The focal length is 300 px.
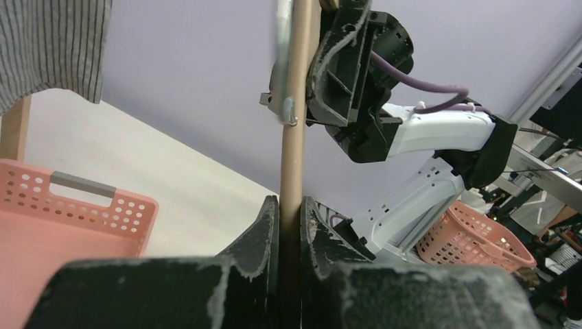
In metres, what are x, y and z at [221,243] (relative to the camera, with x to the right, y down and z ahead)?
(-0.141, 0.148, 0.562)

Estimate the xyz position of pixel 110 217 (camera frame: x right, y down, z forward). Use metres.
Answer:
(-0.280, 0.079, 0.444)

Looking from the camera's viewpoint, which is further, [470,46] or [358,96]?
[470,46]

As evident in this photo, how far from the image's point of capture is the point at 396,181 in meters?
0.824

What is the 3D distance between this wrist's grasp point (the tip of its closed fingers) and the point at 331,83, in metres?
0.094

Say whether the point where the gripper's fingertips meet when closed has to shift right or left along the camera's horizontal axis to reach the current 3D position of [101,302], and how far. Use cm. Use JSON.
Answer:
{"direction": "left", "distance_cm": 1.9}

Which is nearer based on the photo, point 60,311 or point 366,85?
point 60,311

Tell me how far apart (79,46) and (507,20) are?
2.576 feet

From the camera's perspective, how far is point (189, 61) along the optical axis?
0.764 meters

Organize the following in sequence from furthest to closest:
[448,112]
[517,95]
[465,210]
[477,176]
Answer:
[465,210]
[517,95]
[477,176]
[448,112]

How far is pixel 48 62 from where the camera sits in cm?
27.9

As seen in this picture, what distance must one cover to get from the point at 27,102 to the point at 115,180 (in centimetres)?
21.9

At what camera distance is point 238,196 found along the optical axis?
2.341 feet

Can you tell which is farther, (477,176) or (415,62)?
(415,62)

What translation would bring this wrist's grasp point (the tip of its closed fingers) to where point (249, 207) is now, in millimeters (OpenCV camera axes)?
(-106, 79, 547)

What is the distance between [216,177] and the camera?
0.730m

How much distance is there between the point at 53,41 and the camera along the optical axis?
0.264 m

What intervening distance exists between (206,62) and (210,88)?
0.222 ft

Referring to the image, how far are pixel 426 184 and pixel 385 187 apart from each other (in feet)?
1.140

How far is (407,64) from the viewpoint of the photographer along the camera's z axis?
1.054 ft

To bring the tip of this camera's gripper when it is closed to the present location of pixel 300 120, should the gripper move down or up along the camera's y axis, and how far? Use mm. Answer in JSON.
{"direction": "up", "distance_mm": 41}

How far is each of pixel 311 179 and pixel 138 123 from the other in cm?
48.4

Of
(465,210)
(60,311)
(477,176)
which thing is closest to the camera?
(60,311)

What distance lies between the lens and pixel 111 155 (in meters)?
0.612

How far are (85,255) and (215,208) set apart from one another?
258 millimetres

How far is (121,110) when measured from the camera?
84.3cm

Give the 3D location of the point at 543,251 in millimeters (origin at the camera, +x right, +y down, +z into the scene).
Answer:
(2381, 824, 2826)
